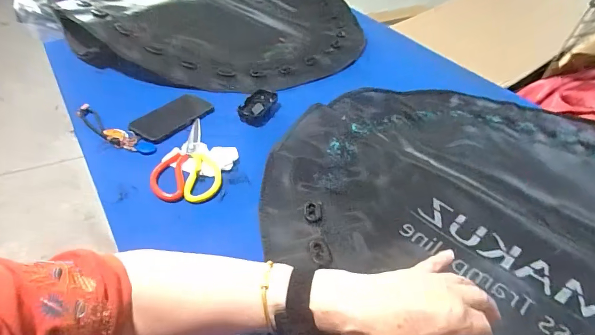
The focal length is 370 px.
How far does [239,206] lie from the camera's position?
0.579 m

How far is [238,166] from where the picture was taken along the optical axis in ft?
2.101

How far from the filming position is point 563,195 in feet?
2.294

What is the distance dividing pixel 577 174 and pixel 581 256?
259 mm

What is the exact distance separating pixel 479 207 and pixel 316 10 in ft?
2.945

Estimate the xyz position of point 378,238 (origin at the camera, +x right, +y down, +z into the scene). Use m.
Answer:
(0.118, 0.104, 0.560)

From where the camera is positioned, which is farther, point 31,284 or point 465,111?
point 465,111

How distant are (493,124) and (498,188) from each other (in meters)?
0.229

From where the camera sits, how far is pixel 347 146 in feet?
2.292

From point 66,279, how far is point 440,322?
1.005 ft

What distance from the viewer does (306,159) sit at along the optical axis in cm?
66.4

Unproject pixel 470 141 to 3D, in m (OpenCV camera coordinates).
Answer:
(0.354, -0.055, 0.795)

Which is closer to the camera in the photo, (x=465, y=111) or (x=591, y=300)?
(x=591, y=300)

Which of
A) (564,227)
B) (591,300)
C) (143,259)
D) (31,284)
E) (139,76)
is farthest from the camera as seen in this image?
(139,76)

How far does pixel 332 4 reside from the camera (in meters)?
1.294

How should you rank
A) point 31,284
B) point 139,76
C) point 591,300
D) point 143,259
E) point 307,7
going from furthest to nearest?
point 307,7
point 139,76
point 591,300
point 143,259
point 31,284

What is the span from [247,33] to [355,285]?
878mm

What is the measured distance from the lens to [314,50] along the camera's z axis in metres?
1.031

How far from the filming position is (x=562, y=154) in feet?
2.671

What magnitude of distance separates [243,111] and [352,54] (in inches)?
17.61

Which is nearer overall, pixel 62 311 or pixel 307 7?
pixel 62 311

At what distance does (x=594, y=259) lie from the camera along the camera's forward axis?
22.75 inches

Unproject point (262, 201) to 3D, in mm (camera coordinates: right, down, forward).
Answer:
(-57, 54, 582)
